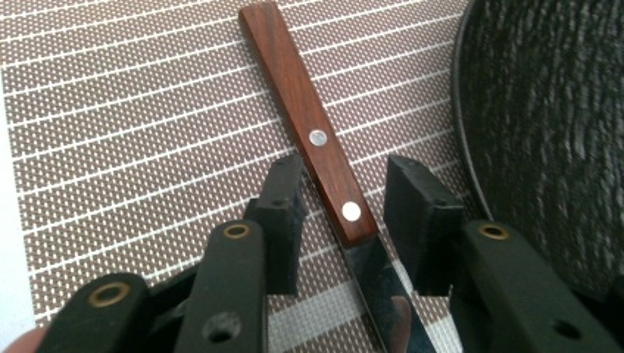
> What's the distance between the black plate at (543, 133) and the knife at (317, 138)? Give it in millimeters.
85
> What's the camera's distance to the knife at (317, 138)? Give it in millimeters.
108
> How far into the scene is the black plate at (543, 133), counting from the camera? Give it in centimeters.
11.7
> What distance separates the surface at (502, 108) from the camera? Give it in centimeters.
11.3
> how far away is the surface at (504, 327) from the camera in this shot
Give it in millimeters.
51
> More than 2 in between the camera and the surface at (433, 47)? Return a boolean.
true
